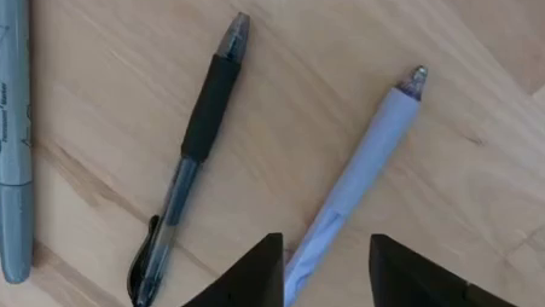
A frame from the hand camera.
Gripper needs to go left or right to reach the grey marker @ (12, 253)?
Left
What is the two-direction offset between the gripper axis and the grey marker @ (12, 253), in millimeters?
Left: 133mm, down: 34mm
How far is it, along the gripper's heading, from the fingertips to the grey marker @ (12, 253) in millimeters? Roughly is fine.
54mm
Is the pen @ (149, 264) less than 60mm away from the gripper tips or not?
No
